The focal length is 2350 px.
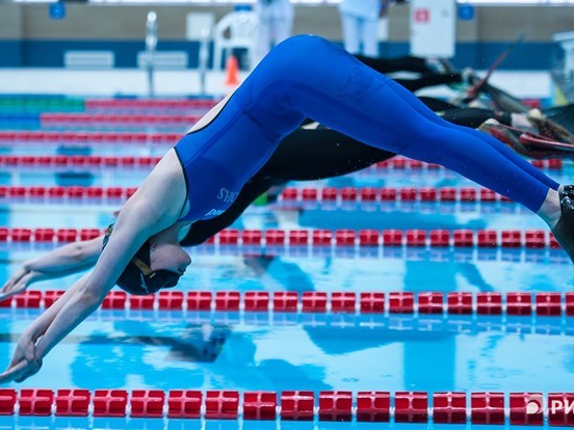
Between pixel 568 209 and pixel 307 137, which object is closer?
pixel 568 209

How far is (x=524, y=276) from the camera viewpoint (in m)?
10.5

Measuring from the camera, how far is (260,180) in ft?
28.8

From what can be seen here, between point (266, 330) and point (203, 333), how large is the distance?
0.84ft

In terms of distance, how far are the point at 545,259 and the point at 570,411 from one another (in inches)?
172

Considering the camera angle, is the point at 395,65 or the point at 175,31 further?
the point at 175,31

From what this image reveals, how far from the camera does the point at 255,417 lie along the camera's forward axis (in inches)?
278

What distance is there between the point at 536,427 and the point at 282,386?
1.01 m

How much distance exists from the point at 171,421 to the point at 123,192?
25.2 feet

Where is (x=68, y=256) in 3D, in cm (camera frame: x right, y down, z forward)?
(-69, 13, 739)

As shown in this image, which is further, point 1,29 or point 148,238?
point 1,29

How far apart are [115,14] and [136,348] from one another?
2733 cm

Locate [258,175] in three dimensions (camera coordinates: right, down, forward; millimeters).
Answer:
(-106, -148, 8686)

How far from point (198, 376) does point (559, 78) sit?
1531cm

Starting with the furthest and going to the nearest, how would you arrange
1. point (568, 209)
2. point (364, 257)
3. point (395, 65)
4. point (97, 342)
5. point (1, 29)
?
1. point (1, 29)
2. point (395, 65)
3. point (364, 257)
4. point (97, 342)
5. point (568, 209)

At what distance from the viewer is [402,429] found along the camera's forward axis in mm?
6879

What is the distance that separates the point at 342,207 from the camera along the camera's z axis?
1411cm

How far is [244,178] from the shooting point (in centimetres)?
660

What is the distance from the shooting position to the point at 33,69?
35.6 meters

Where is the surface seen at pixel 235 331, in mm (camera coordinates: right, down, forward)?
(-196, 445, 8927)

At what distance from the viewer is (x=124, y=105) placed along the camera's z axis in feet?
79.7

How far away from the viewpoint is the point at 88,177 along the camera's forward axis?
1643 centimetres

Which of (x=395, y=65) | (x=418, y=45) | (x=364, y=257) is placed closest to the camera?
(x=364, y=257)
